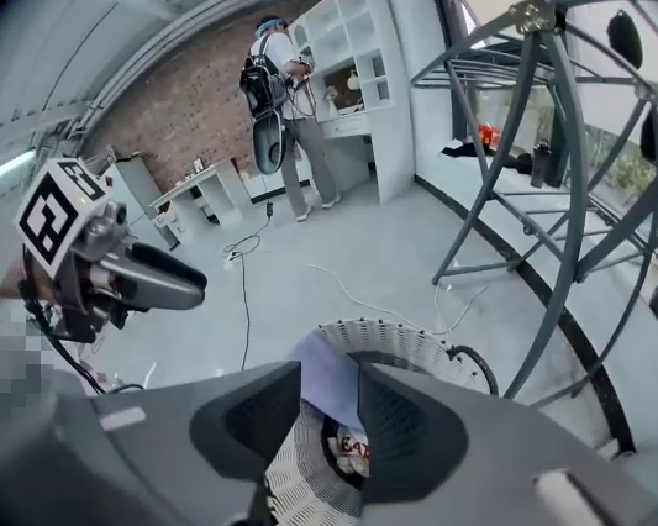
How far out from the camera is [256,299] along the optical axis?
42.70 inches

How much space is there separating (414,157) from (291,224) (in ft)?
4.333

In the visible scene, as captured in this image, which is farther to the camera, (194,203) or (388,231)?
(194,203)

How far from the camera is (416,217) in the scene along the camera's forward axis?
1270 mm

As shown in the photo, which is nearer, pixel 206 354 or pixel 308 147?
pixel 206 354

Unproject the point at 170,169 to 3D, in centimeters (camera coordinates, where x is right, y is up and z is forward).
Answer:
(-234.6, 141.6, 215.7)

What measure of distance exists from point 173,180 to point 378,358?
3.450m

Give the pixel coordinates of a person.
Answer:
[278, 75]

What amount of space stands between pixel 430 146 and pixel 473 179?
1.880 feet

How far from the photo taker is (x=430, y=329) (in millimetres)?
675

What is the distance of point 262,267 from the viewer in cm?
131.7

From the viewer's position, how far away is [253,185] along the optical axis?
8.152 feet

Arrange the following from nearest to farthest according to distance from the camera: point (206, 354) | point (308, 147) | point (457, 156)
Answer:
1. point (206, 354)
2. point (457, 156)
3. point (308, 147)

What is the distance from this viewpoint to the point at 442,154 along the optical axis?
113.0 centimetres

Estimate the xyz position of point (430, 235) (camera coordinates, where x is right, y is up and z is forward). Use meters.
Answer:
(0.640, 0.181, 1.097)

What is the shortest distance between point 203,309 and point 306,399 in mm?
1166

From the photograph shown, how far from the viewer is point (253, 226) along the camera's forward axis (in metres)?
1.939

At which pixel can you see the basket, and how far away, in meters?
(412, 342), 0.331 meters

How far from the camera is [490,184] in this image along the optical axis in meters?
0.316
